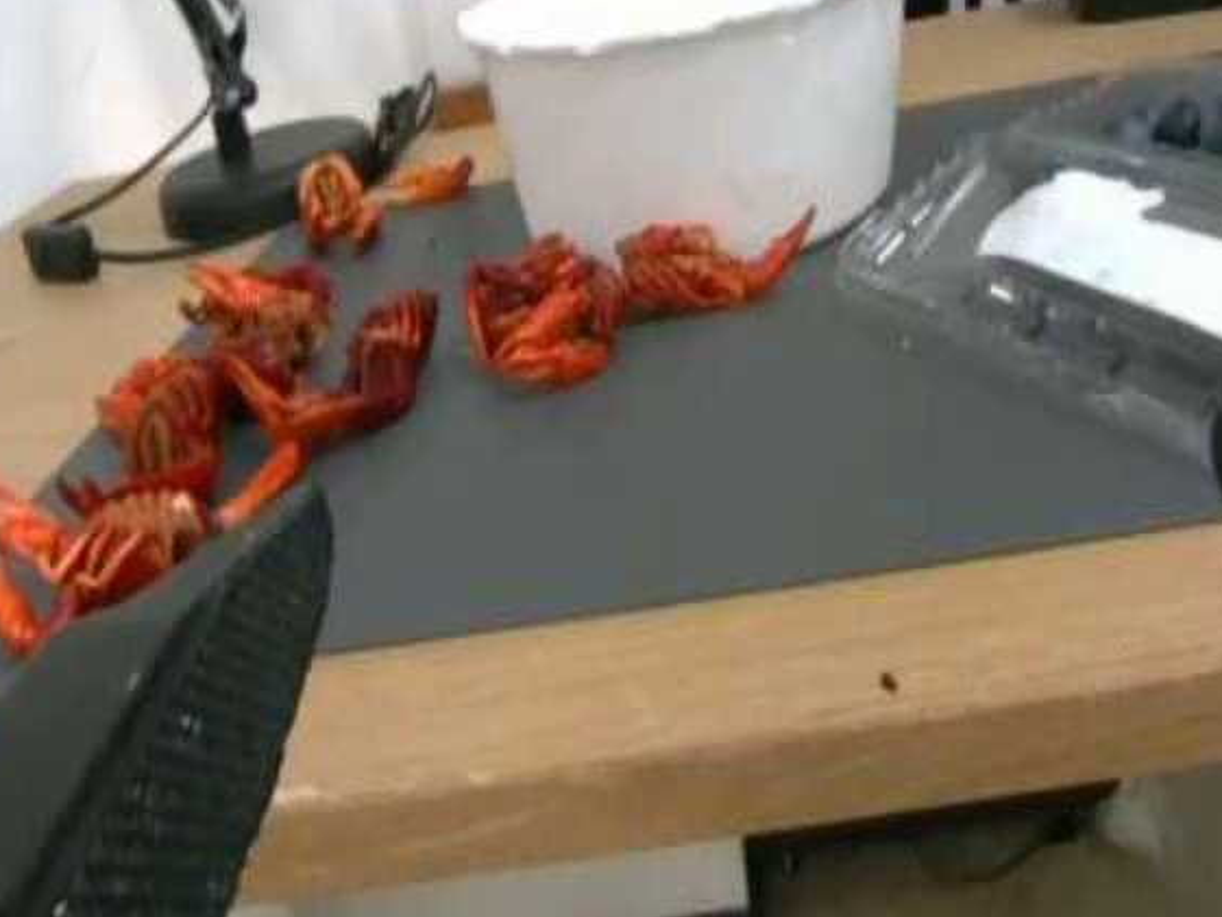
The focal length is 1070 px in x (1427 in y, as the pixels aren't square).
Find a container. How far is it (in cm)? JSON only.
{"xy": [702, 79], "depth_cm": 43.3}
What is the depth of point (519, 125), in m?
0.48
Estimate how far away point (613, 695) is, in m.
0.27
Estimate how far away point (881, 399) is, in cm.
36.9
